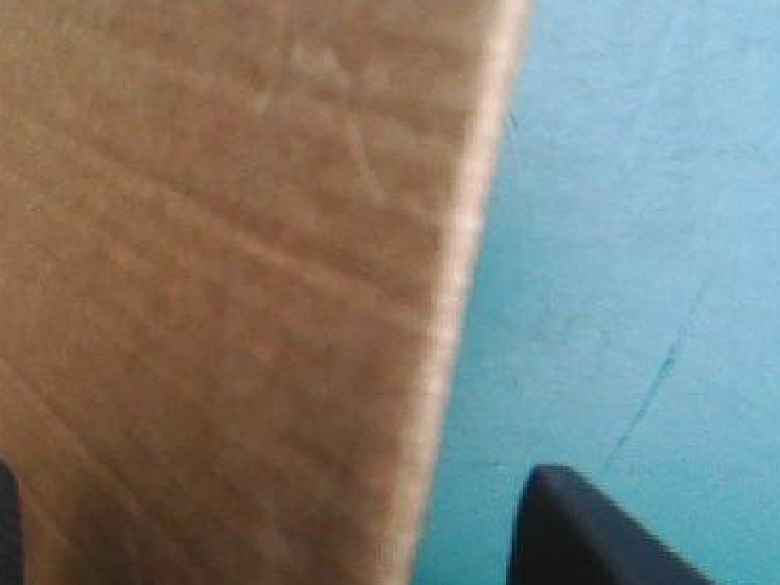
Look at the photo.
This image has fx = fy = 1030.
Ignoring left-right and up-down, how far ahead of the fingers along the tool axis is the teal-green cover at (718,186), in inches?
2.6 in
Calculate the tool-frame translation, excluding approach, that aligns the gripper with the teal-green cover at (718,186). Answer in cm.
Right: 7.7 cm, up: 2.3 cm
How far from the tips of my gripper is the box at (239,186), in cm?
4.5 cm
